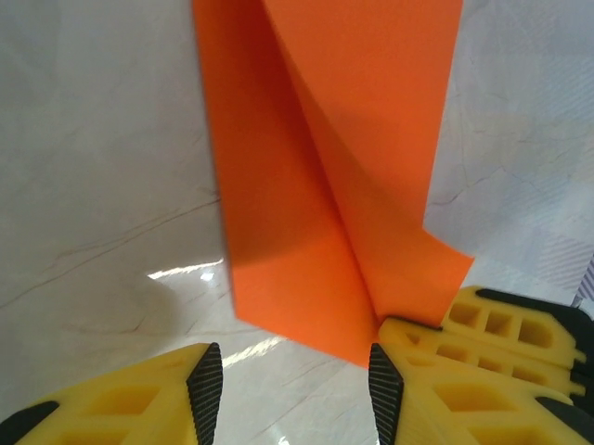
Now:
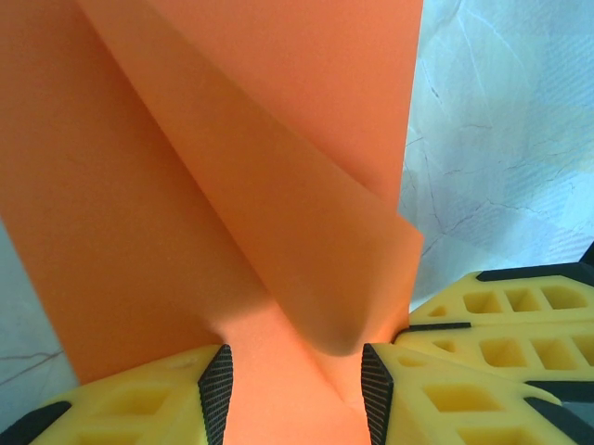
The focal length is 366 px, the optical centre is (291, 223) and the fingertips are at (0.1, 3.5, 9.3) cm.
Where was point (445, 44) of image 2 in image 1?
[480, 22]
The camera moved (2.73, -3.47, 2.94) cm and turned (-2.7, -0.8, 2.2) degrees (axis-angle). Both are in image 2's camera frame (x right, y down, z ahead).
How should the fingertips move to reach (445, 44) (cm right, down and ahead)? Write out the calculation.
In image 1: (480, 22)
Lens distortion: small
Corrected for the turn = (480, 22) rotated by (2.7, 0.8, -2.2) degrees = (483, -10)
Parallax in y = -10 − 44 = -54 px
Pixels from centre = -10 − 223 = -233 px
Depth = (focal length × move down − pixels from centre × move ahead) ÷ parallax = (366 × (-3.47) − (-233) × 2.94) ÷ (-54) = (-1270.02 − (-685.02)) ÷ (-54) = -585 ÷ (-54) = 10.8 cm
Right of the camera = (x − centre x) × depth ÷ focal length = (445 − 291) × 10.8 ÷ 366 = 4.5 cm
Down from the camera = (y − centre y) × depth ÷ focal length = (44 − 223) × 10.8 ÷ 366 = -5.3 cm
From the fingertips = (right, down, depth) − fingertips = (4.5, -5.3, 10.8) − (0.1, 3.5, 9.3) = (4.4, -8.8, 1.5) cm
If I closed now, would that point be between the fingertips? no
